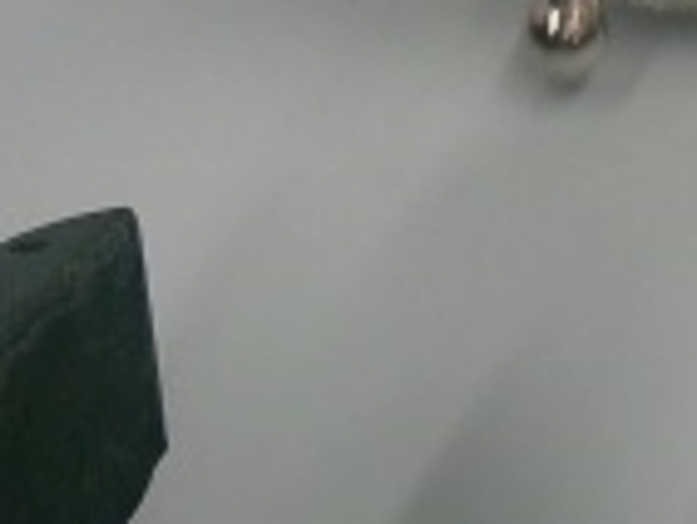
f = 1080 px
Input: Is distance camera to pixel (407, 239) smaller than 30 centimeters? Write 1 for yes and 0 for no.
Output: 1
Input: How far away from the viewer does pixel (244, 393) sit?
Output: I'd estimate 14.2 centimeters.
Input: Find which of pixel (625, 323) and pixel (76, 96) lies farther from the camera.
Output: Pixel (76, 96) is deeper.
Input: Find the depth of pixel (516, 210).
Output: Around 15.1 centimeters.
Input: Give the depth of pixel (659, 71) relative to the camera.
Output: Approximately 16.1 centimeters.
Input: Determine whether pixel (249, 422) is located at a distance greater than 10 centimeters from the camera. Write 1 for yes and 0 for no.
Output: 1
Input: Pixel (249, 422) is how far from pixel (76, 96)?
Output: Straight line: 6.6 centimeters.
